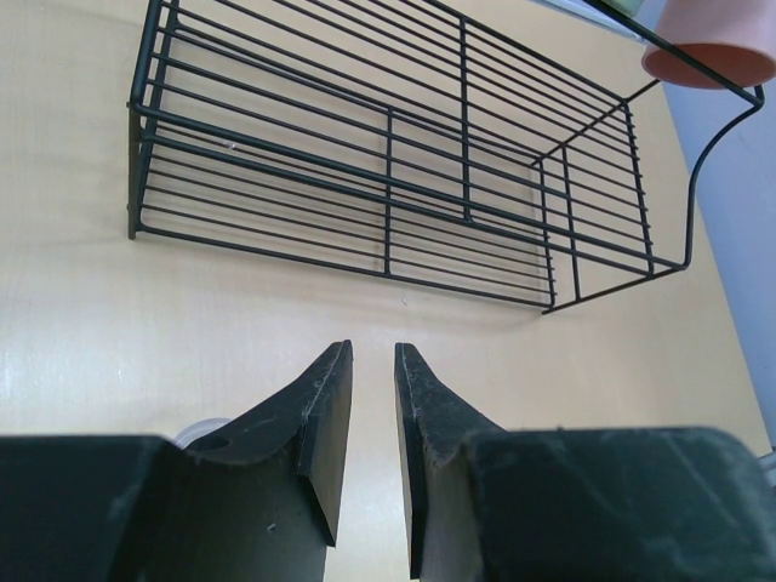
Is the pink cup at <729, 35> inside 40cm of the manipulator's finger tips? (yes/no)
yes
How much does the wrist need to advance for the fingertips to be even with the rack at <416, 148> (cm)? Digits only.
36.1
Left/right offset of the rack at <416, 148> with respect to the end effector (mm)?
34 right
